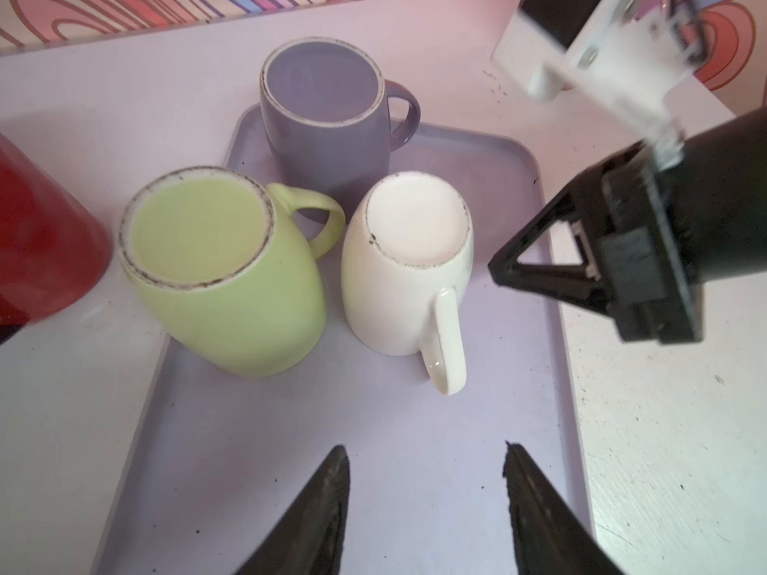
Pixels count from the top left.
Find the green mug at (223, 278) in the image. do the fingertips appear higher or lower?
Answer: lower
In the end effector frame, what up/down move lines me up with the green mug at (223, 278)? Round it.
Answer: up: 3 centimeters
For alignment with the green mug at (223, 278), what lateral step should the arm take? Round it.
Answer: left: 8 centimeters
